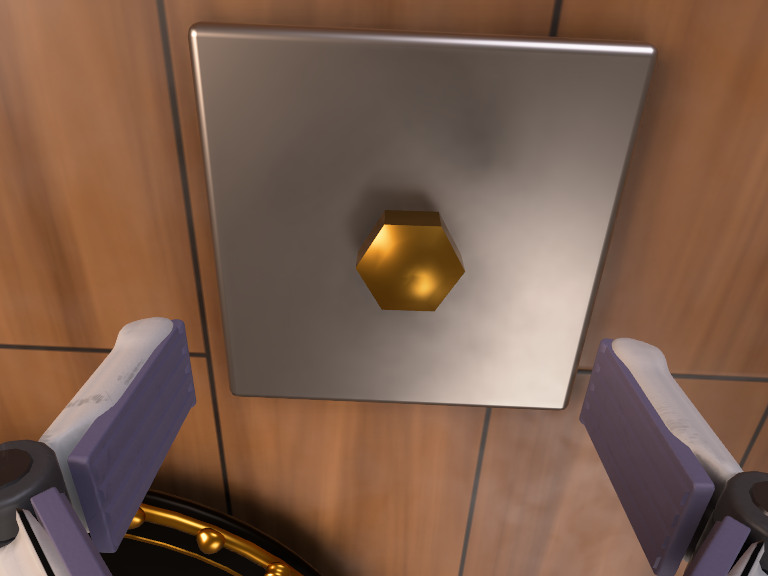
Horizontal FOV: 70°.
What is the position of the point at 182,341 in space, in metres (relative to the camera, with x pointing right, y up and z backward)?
(-0.046, -0.012, -0.126)

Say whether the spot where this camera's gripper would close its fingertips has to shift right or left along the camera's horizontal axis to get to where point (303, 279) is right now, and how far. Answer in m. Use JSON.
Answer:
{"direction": "left", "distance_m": 0.031}

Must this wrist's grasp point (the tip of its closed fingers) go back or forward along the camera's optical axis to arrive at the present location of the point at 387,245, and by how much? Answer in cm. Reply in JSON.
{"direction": "forward", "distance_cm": 4.0}

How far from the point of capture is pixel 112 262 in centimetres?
21.0

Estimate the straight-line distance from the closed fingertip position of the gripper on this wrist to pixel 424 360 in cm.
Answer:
8.2

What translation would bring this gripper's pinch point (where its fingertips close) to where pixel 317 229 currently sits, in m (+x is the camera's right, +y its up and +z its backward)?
(-0.024, 0.040, -0.054)

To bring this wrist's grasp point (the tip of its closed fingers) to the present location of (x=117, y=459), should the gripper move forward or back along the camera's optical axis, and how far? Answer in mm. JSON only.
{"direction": "back", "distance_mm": 35}

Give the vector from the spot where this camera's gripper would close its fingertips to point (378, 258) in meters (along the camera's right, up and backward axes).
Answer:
(-0.003, 0.029, -0.042)

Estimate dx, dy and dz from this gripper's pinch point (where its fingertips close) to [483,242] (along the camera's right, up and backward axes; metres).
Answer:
(0.033, 0.035, -0.056)

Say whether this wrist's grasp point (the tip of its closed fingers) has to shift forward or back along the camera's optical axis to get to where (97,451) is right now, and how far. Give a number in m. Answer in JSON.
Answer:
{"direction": "back", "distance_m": 0.042}

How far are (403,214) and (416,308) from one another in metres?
0.032

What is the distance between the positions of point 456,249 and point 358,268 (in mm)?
34

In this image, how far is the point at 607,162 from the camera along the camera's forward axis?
0.176 metres

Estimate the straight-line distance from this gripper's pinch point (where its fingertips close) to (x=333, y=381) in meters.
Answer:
0.090

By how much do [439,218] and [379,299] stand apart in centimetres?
3.4

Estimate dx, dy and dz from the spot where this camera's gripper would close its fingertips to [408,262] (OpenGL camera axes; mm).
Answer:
(6, 28, -40)

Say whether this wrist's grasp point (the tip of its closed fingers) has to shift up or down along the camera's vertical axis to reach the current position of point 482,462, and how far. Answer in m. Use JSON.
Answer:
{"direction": "down", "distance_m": 0.061}

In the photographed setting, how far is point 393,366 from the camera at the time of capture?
217 millimetres

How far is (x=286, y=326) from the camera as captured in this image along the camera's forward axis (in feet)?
0.684

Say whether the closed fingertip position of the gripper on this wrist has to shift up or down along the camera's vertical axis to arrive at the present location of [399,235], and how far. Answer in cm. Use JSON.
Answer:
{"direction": "up", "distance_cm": 3.6}
